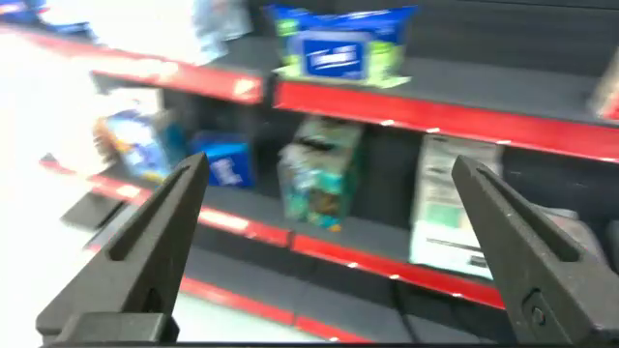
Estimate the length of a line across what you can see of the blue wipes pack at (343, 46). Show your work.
Physical span ~ 17.4 cm
Endpoints: (279, 46), (403, 46)
Span in the image = 403 - 279 = 124 px
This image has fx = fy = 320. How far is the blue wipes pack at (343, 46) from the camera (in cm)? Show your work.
Depth = focal length * physical span / span in the image = 320 * 17.4 / 124 = 44.9 cm
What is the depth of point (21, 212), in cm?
146.7
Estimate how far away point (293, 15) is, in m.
0.43
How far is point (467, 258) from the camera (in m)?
0.66
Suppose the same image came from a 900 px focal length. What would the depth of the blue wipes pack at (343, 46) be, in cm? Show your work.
Depth = focal length * physical span / span in the image = 900 * 17.4 / 124 = 126.3 cm
